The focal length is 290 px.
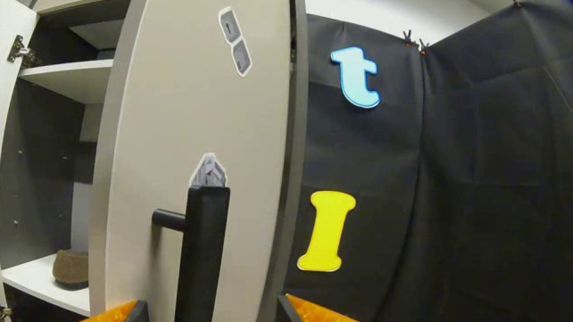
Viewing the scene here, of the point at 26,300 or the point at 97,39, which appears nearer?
the point at 26,300

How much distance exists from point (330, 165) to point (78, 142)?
79.0 centimetres

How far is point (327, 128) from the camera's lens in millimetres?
986

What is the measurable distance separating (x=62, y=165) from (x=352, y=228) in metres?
0.941

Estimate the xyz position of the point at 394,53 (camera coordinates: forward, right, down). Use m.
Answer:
(1.087, 0.500, -0.516)

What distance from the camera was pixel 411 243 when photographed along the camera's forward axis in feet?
3.250

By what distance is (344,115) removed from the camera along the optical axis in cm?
100.3

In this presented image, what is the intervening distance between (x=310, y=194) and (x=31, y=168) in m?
0.821

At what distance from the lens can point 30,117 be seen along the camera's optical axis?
0.403 m

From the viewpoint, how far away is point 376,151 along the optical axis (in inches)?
39.91

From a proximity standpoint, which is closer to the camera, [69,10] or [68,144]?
[69,10]

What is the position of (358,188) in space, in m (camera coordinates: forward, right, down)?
(0.992, 0.261, 0.106)

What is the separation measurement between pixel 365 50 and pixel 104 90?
977 mm

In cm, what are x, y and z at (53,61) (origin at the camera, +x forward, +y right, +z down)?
(44.1, -49.9, -27.7)

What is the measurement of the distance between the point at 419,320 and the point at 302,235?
28.03 inches

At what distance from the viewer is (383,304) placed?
0.992 m

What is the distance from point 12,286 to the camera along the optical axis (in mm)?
307

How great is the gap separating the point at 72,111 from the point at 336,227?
918 millimetres

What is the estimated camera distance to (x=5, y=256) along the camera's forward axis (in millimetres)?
315

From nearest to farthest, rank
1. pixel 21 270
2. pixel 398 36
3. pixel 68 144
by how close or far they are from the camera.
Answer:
pixel 21 270 < pixel 68 144 < pixel 398 36

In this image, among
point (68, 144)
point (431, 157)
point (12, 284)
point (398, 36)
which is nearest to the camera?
point (12, 284)

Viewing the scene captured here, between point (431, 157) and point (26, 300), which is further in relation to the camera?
point (431, 157)

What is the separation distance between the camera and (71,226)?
1.852 ft
